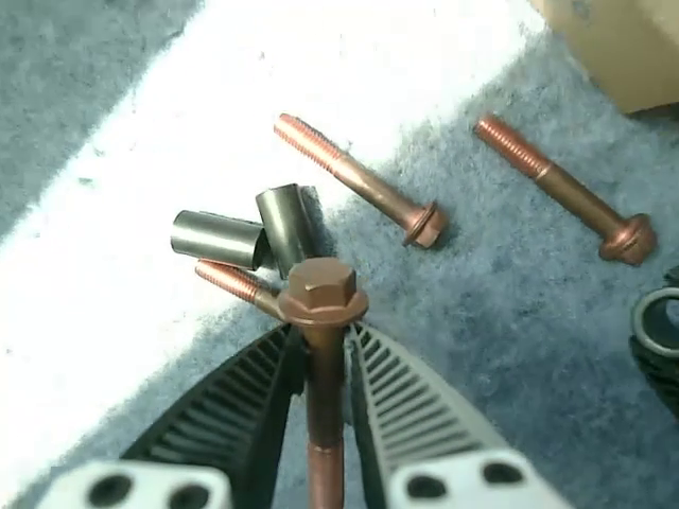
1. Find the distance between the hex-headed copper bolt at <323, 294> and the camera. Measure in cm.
10.7
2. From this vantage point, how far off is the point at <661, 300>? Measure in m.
0.121
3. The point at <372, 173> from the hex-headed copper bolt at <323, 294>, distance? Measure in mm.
90
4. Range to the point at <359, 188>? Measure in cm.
18.0
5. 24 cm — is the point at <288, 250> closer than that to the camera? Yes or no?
Yes
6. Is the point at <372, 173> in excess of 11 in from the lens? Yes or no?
No
